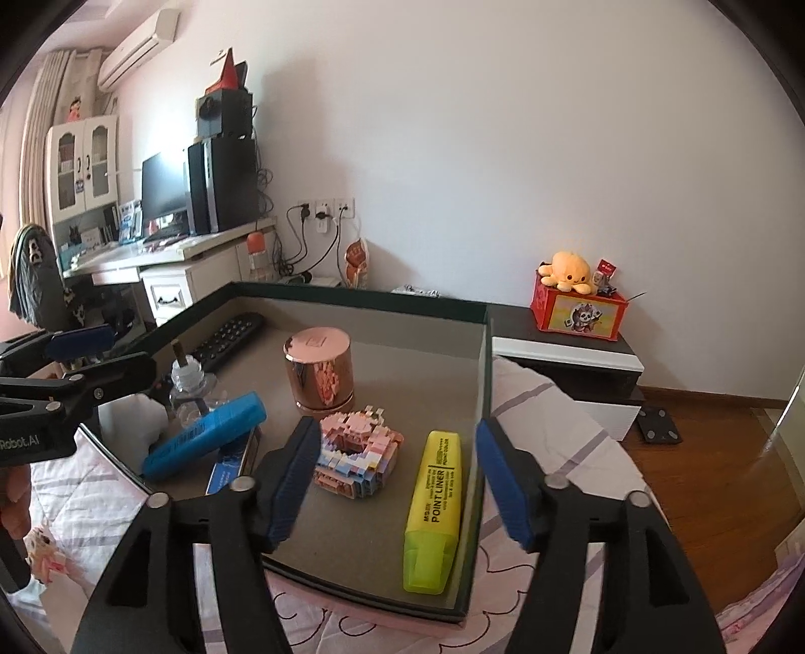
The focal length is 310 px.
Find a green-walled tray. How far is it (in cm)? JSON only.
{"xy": [487, 383], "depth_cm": 17.5}
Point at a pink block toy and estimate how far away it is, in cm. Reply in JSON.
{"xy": [360, 461], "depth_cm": 15.7}
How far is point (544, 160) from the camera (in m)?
0.89
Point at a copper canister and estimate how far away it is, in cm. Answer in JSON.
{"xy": [318, 368], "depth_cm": 19.0}
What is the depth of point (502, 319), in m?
1.07
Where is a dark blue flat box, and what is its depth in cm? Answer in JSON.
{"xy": [233, 462], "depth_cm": 15.7}
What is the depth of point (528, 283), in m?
1.14
